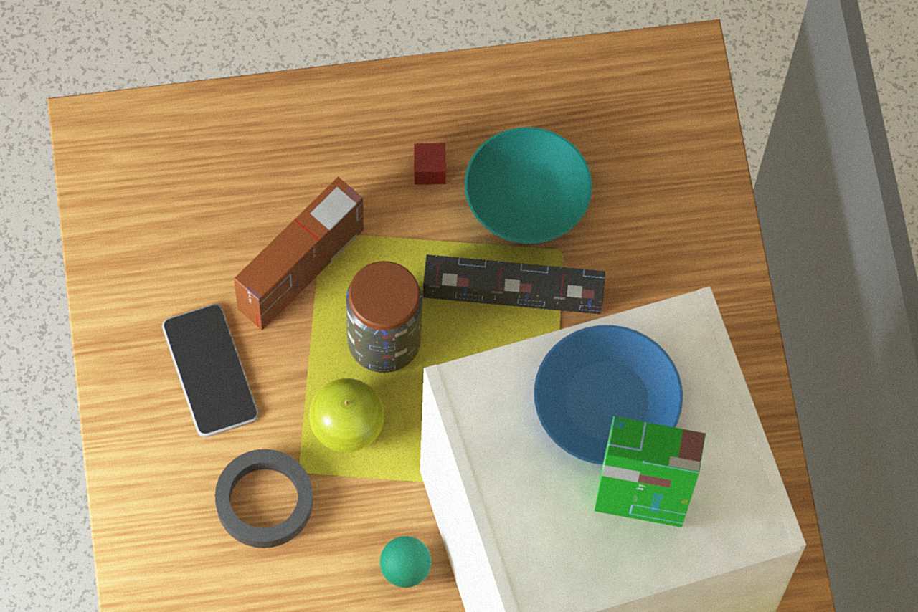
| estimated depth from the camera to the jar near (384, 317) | 3.22 m. |
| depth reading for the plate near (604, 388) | 2.99 m. |
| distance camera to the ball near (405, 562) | 3.21 m. |
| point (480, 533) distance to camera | 2.94 m. |
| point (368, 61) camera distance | 3.49 m. |
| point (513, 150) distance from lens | 3.44 m. |
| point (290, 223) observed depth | 3.31 m. |
